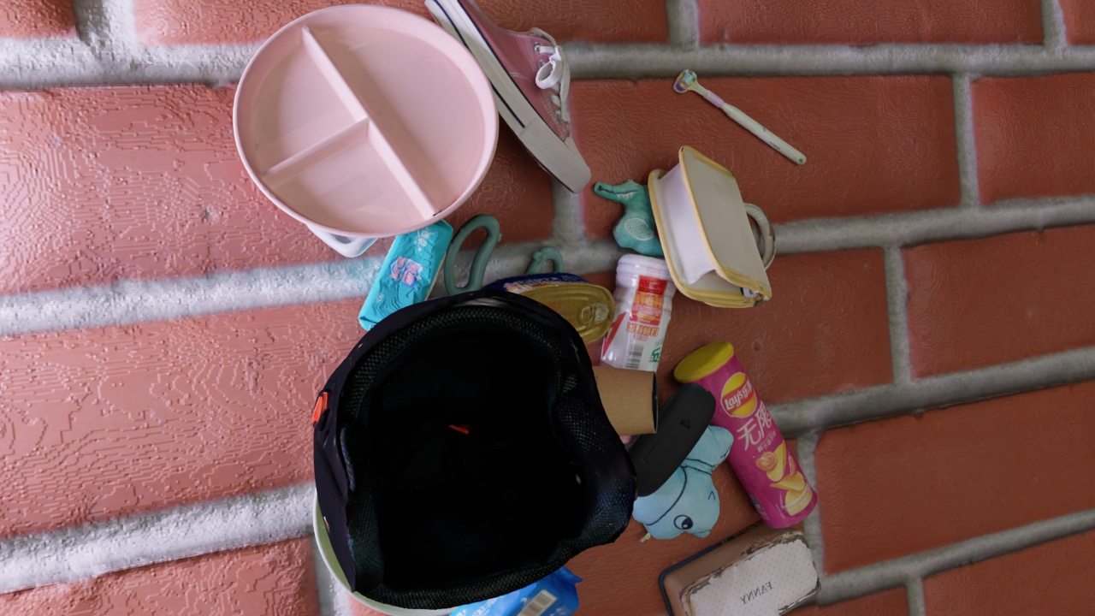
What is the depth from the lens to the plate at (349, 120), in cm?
70.2
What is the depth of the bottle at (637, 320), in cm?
83.6
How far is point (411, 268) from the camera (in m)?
0.715
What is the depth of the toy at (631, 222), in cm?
84.7
